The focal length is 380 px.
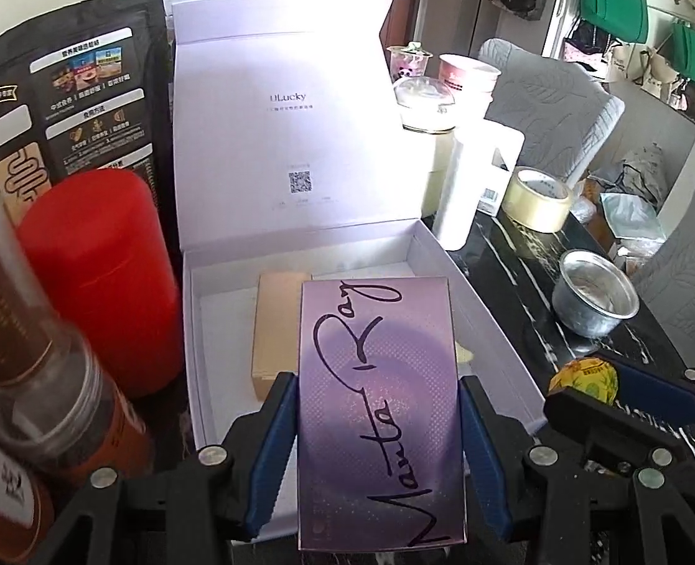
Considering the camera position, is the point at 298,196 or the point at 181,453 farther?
the point at 298,196

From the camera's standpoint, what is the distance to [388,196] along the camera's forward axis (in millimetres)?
352

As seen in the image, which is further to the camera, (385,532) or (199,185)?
(199,185)

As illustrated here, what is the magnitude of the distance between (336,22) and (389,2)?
0.198ft

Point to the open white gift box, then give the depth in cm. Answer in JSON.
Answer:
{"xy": [506, 353], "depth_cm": 26.3}

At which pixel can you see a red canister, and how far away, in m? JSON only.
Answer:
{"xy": [99, 279], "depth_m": 0.182}

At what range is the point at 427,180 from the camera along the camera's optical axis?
0.406 m

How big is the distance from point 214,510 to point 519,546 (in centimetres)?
24.4

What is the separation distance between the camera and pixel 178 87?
1.014 feet

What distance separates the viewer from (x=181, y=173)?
0.304 meters

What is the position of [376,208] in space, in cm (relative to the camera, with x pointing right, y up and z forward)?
(2.7, 6.8, 34.8)

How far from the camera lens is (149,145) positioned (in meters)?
0.272

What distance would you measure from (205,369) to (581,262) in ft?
1.278

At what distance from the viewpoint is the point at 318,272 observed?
369 millimetres

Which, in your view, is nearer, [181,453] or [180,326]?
[181,453]

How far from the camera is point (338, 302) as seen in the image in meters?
0.125

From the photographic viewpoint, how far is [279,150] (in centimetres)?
32.8

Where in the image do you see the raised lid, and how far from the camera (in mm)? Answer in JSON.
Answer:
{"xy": [282, 124], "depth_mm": 331}

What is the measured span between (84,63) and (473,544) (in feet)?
1.457

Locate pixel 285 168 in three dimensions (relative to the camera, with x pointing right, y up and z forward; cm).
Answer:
(-5.6, 10.2, 32.8)
